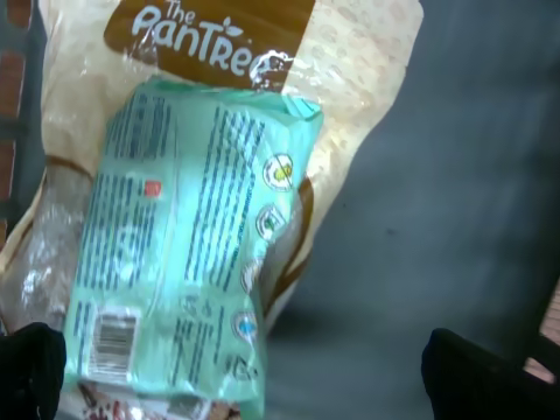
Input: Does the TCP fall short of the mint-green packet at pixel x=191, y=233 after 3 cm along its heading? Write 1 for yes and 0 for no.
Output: 1
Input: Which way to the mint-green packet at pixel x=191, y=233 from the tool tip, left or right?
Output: Left
